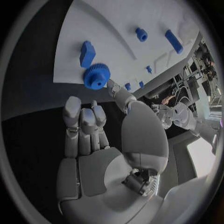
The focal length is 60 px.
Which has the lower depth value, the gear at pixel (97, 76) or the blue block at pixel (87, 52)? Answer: Pretty sure it's the blue block.
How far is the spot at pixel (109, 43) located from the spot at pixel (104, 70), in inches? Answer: Close to 1.7 in.
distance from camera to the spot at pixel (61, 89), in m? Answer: About 0.116 m from the camera.
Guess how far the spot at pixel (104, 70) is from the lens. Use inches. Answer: 4.3 in from the camera.
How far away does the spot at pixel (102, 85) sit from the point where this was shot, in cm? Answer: The depth is 13.8 cm.
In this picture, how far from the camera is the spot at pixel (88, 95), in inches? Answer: 8.2 in, roughly.
